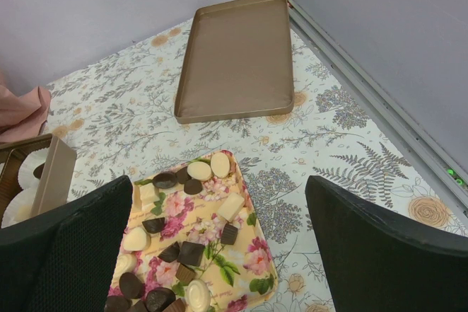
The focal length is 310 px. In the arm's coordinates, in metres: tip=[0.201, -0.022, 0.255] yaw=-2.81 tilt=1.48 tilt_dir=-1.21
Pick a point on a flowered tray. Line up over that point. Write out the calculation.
Flowered tray: at (236, 269)
Going straight down, the gripper lands at: (275, 279)
Error right in the picture: about -0.047 m
Error up in the picture: about 0.015 m
Picture right, in the arm's axes = (cos(yaw), sin(yaw)) = (cos(-2.81), sin(-2.81)) = (-0.946, -0.326)
Picture up, in the arm's axes = (-sin(yaw), cos(yaw)) = (0.326, -0.946)
Move = error right * picture right + error up * picture up = -0.047 * (-0.946, -0.326) + 0.015 * (0.326, -0.946) = (0.049, 0.001) m
Target = tip + move = (0.201, -0.022) + (0.049, 0.001) = (0.250, -0.021) m
Length of the move = sqrt(0.049^2 + 0.001^2) = 0.049 m
Already lined up (within 0.02 m)? 0.049 >= 0.02, so no
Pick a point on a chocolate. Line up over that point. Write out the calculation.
Chocolate: at (192, 250)
Going straight down, the gripper lands at: (275, 279)
Error right in the picture: about -0.097 m
Error up in the picture: about 0.037 m
Picture right, in the arm's axes = (cos(yaw), sin(yaw)) = (cos(-2.81), sin(-2.81)) = (-0.946, -0.326)
Picture up, in the arm's axes = (-sin(yaw), cos(yaw)) = (0.326, -0.946)
Move = error right * picture right + error up * picture up = -0.097 * (-0.946, -0.326) + 0.037 * (0.326, -0.946) = (0.104, -0.003) m
Target = tip + move = (0.201, -0.022) + (0.104, -0.003) = (0.305, -0.025) m
Length of the move = sqrt(0.104^2 + (-0.003)^2) = 0.104 m
Already lined up (within 0.02 m)? 0.104 >= 0.02, so no
